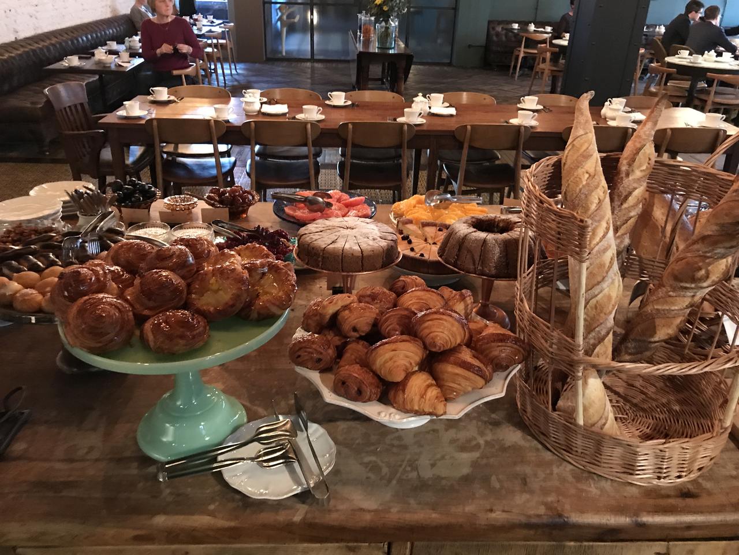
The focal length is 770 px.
Query: camera to the white plate located at 403,417 distance pls
[mm]
Result: 1017 mm.
Query: Find the depth of the green cake stand. [mm]
Result: 1111 mm.
Query: How far is the pastry pile located at 168,293 from me, looking through this camera? [mm]
Result: 989 mm.
Query: Check: the silver knife located at 305,427 nearer than 790 mm to camera?
Result: No.
Query: I need to know: is pixel 736,300 nearer the camera than pixel 421,232 is?
Result: Yes.
Query: Guess how far the white saucer located at 276,475 is from the lens. [mm]
Result: 1058 mm.
Query: Give the depth of pixel 76,397 relative to the camera. [mm]
Result: 1206 mm.
